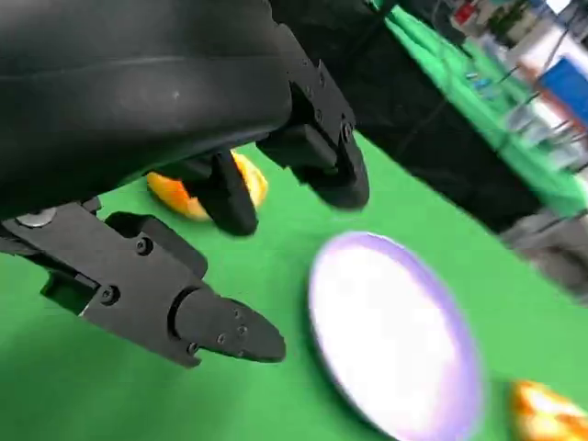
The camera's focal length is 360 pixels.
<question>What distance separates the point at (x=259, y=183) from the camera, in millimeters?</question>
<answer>Looks like 323 mm.</answer>
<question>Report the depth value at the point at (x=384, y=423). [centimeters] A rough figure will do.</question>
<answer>27 cm, roughly.</answer>
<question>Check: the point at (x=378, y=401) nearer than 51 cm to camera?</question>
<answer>Yes</answer>
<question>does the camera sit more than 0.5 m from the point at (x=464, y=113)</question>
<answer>Yes</answer>
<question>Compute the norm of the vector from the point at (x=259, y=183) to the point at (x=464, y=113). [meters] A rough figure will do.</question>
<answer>About 0.65 m apart.</answer>
